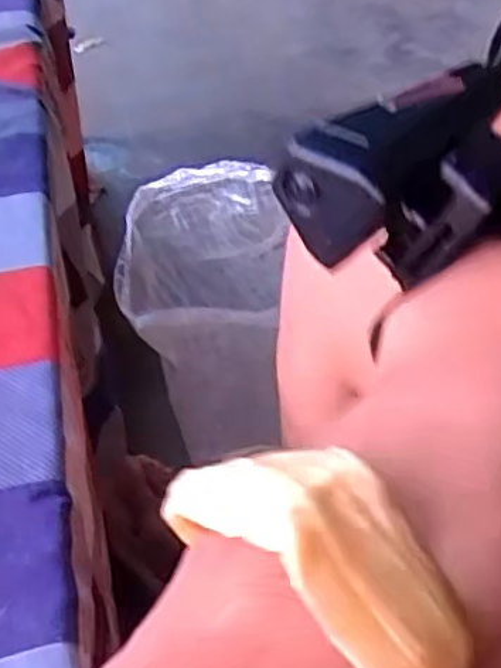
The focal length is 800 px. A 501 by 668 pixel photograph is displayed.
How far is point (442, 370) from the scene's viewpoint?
0.592ft

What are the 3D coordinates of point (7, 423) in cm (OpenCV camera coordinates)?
(-11.9, 4.4, 38.2)

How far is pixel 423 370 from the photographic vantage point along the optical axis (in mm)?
183

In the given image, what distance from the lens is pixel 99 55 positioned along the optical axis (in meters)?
1.400

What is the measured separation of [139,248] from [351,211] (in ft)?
1.194

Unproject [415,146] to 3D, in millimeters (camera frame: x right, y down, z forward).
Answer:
(41, -47, 204)

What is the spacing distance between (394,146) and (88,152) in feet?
3.401

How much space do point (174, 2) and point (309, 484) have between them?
5.222 ft

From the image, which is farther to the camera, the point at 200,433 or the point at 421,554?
the point at 200,433

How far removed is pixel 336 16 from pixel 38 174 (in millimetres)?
1124

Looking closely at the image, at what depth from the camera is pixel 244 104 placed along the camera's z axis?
128.7cm

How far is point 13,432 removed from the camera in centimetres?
37.8

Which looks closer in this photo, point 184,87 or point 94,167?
point 94,167

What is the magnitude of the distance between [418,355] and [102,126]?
1.101 meters

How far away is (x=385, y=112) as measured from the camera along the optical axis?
0.209 m

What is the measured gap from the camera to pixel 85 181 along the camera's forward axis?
3.694 ft

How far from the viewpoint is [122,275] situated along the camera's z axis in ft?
1.764

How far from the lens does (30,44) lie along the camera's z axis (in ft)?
2.138

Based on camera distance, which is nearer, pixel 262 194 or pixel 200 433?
pixel 262 194

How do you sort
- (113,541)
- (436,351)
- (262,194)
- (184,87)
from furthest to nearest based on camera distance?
(184,87) > (113,541) > (262,194) > (436,351)

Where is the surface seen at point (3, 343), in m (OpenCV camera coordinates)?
(-0.130, 0.005, 0.410)

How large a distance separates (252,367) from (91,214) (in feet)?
2.103

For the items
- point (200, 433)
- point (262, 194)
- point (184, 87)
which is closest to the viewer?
point (262, 194)
